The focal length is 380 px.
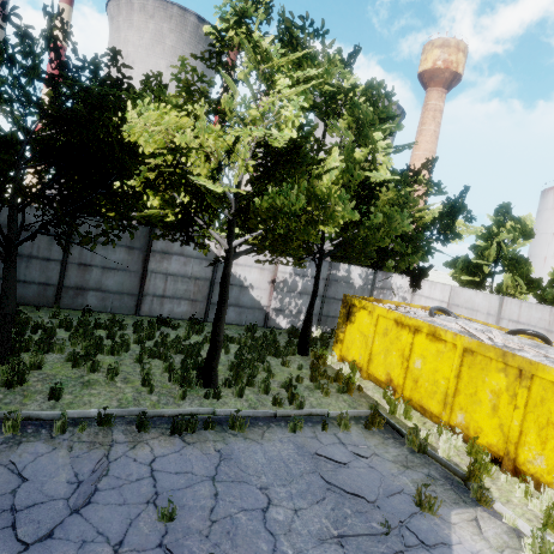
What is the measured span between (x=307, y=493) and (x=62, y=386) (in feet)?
19.3

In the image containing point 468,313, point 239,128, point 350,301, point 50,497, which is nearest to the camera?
point 50,497

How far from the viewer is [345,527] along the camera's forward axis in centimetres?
598

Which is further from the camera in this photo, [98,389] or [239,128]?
[98,389]

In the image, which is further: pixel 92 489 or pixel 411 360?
pixel 411 360

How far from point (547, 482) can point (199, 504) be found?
275 inches

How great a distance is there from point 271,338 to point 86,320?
657 centimetres

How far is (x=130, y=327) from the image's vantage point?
47.3ft

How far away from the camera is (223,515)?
584 cm

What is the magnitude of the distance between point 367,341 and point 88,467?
9.62 meters

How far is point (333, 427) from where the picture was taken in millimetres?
9376

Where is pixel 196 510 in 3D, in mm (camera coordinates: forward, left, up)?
(5837, 1173, -3408)

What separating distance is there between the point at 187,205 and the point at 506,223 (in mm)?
20287

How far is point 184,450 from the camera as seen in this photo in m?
7.30

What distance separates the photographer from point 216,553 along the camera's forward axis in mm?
5093

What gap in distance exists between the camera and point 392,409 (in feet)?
35.3

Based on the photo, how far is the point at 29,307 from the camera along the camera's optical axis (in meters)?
14.6

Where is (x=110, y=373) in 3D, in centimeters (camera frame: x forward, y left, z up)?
(959, 402, -232)

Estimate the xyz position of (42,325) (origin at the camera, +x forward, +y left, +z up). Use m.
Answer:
(12.40, 7.34, -1.49)

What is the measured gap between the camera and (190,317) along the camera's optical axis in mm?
16315

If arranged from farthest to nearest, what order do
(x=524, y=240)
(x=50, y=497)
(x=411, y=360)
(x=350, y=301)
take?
(x=524, y=240)
(x=350, y=301)
(x=411, y=360)
(x=50, y=497)

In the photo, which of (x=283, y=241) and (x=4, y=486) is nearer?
(x=4, y=486)

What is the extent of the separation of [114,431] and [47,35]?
7195mm
